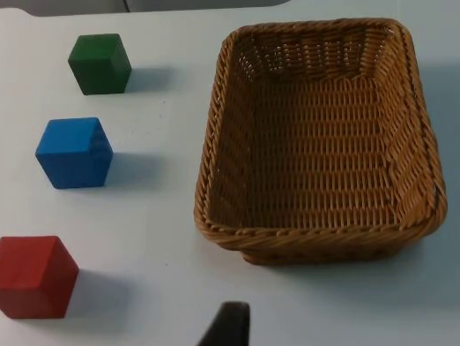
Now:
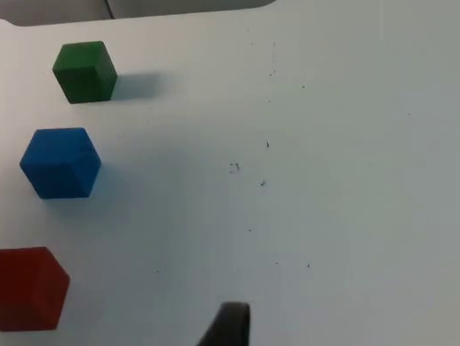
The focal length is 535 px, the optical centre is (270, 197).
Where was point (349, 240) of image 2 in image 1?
hidden
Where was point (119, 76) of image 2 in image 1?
[133, 69]
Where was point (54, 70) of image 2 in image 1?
[69, 61]
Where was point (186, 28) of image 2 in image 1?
[201, 23]
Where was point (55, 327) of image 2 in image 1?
[63, 316]
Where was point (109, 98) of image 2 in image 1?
[123, 90]
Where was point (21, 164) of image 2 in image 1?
[36, 153]
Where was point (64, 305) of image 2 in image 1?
[74, 294]
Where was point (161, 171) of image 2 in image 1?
[173, 164]
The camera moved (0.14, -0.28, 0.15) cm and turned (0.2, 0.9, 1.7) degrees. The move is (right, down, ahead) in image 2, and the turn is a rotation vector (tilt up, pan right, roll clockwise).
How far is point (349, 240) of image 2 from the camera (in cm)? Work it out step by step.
Same point in image 1: hidden, so can't triangulate
Depth ~ 47.2 cm
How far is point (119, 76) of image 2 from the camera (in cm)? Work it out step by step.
Same point in image 1: (133, 69)
Lens distortion: small
Corrected for the turn = (133, 69) rotated by (-0.2, -0.9, -1.7) degrees = (120, 75)
Parallax in x = 120 - 119 = 1 px, too small to triangulate
Depth ~ 66.9 cm
